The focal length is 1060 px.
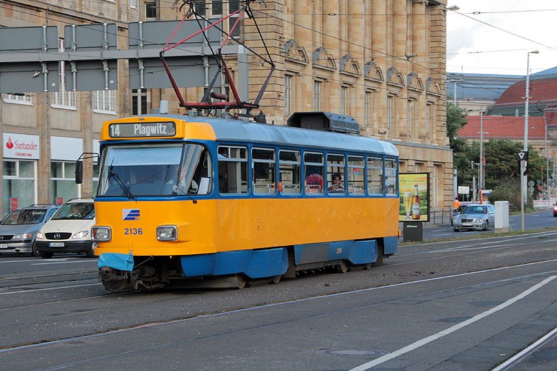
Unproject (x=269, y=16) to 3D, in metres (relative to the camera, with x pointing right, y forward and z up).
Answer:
(-0.50, 56.92, 9.09)

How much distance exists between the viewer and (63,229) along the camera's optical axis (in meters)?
31.5

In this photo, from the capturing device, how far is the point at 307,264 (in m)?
21.3

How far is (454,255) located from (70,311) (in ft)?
56.2

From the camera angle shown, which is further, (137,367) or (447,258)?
(447,258)

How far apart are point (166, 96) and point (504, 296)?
150 ft

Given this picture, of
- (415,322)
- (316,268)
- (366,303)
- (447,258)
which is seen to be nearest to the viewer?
(415,322)

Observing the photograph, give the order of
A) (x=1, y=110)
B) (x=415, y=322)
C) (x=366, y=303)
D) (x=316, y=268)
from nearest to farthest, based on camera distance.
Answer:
(x=415, y=322)
(x=366, y=303)
(x=316, y=268)
(x=1, y=110)

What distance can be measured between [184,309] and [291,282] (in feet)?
18.0

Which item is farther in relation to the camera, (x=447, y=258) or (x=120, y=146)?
(x=447, y=258)

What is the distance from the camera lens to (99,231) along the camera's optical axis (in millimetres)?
17294

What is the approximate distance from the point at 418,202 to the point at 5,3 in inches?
725

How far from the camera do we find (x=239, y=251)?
59.8ft

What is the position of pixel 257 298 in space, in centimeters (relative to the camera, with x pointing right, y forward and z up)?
(-34, 1711, -182)

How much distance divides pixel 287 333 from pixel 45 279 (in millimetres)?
10447

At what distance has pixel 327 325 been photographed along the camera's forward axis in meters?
13.4

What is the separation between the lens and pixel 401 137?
78278 mm

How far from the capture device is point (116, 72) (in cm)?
3167

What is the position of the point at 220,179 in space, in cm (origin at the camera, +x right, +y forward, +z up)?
(-97, 1772, 9)

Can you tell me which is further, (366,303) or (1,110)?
(1,110)

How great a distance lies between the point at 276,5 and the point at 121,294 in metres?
41.2

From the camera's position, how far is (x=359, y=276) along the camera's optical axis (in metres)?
22.1

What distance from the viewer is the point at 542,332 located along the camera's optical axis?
510 inches
